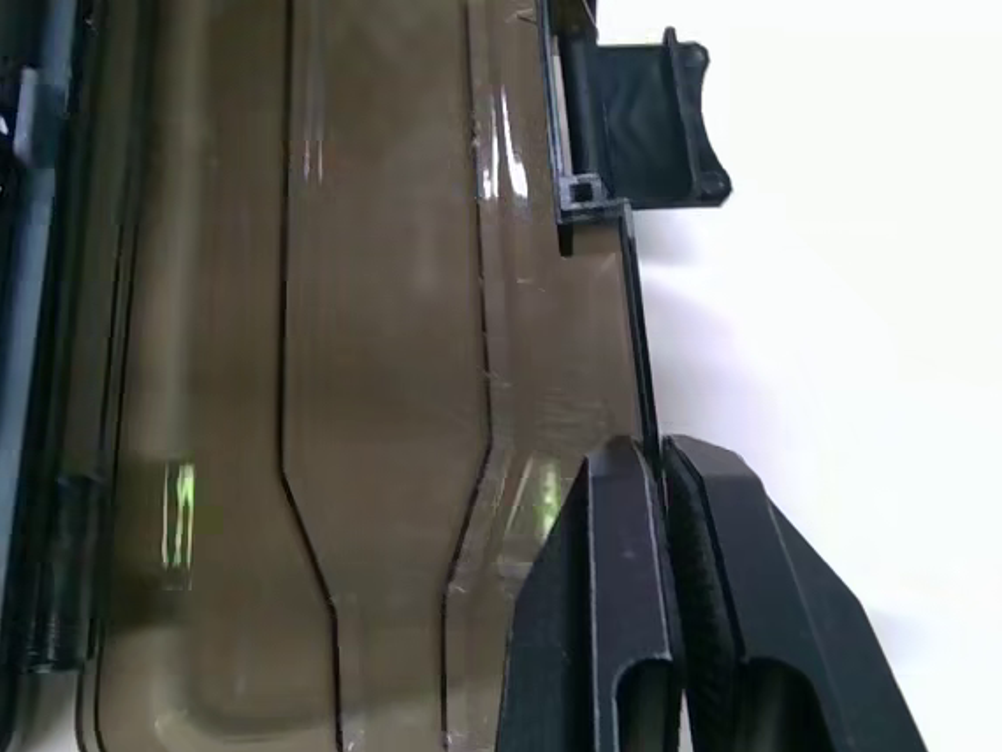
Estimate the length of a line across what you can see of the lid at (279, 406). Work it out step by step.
Actual size ≈ 10.3 cm
Endpoints: (35, 405), (651, 409)
Size in the image = √((651 − 35)² + (409 − 405)²) = 616 px
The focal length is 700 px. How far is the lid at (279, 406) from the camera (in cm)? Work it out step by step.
Distance = focal length × actual size / size in the image = 700 × 10.3 / 616 = 11.7 cm
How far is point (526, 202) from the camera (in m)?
0.133
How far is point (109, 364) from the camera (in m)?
0.123
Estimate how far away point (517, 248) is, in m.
0.131
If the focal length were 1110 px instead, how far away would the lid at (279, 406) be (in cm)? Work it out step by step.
Distance = focal length × actual size / size in the image = 1110 × 10.3 / 616 = 18.6 cm
